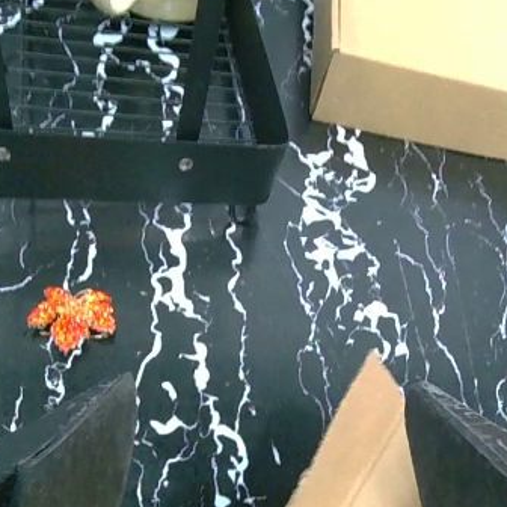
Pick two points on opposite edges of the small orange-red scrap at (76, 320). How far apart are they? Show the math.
True size ≈ 4.7 cm
Edge pixels: (27, 320), (115, 320)
Apparent size = 115 − 27 = 88 px
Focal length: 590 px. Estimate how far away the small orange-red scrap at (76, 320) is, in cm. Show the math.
Depth = focal length × true size ÷ apparent size = 590 × 4.7 ÷ 88 = 31.5 cm
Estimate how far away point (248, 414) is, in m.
0.332
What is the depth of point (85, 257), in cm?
35.4
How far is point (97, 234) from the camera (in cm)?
36.3
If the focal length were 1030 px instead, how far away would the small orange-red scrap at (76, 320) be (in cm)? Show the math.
Depth = focal length × true size ÷ apparent size = 1030 × 4.7 ÷ 88 = 55.0 cm
